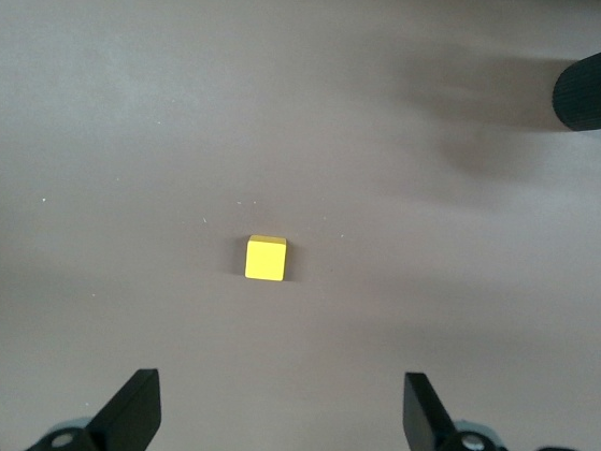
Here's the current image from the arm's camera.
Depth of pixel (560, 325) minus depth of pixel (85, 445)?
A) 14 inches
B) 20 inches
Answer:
B
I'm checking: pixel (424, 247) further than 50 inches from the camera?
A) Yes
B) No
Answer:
B
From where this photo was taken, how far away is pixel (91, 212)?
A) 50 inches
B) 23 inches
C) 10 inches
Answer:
B
